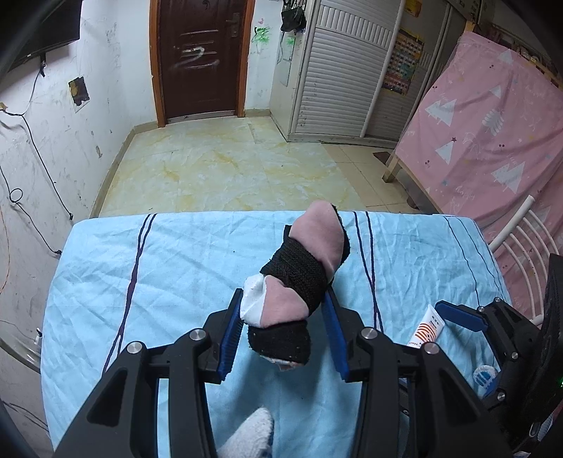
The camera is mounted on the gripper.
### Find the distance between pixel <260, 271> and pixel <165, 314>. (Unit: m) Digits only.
0.087

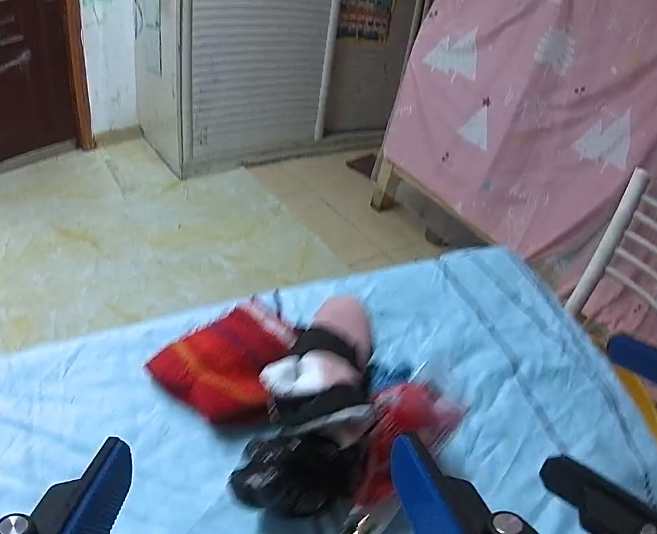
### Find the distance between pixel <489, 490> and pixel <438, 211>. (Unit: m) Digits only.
1.600

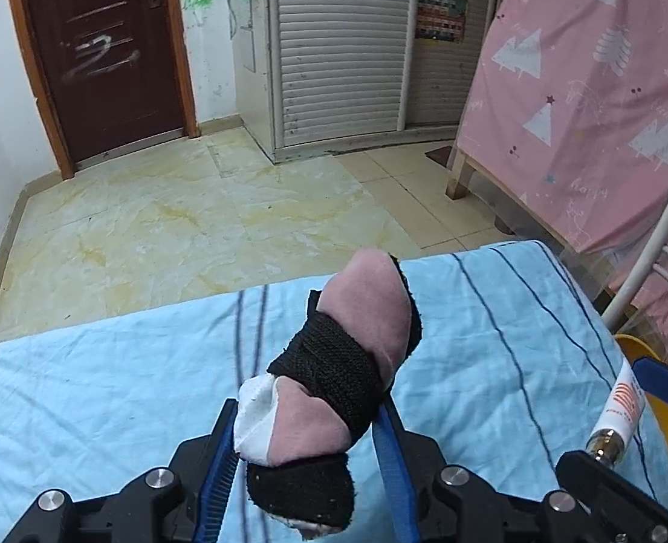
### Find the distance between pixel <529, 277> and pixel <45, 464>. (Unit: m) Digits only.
0.362

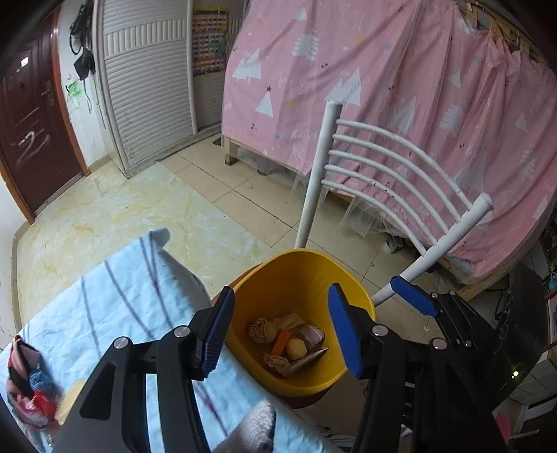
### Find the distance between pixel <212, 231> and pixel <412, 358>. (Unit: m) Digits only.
1.214

